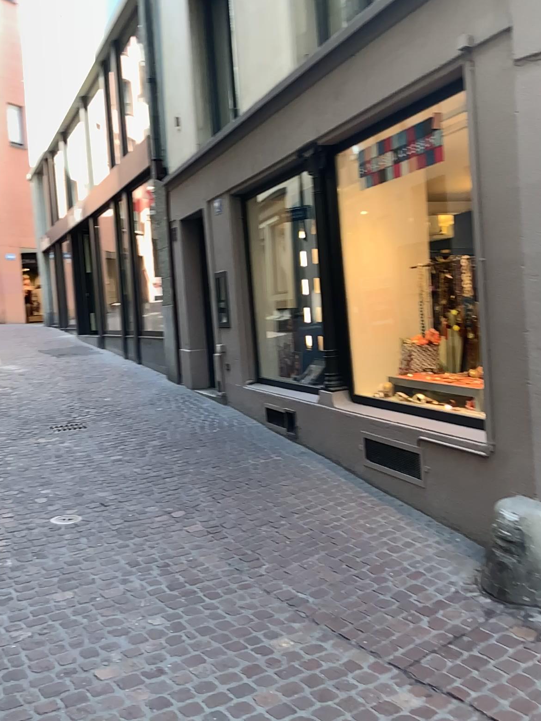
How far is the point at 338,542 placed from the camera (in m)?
4.44

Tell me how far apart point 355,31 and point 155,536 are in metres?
3.51

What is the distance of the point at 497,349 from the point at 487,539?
103 centimetres

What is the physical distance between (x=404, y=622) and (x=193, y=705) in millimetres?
1126

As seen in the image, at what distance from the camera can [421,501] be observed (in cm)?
488

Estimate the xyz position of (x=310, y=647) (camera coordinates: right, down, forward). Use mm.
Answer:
(179, 1270, 3289)

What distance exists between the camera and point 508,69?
11.9 ft

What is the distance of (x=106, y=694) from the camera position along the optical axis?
9.53ft

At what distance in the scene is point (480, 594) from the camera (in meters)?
3.68

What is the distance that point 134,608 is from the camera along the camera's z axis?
12.0 feet

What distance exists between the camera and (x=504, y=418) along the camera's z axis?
399cm

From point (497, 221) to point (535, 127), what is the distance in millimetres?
495

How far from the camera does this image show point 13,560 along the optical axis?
167 inches

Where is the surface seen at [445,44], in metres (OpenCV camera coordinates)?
(0.97, -1.75, 4.09)

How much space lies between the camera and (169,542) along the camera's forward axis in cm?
453

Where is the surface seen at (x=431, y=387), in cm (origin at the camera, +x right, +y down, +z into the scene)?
(107, 18, 489)
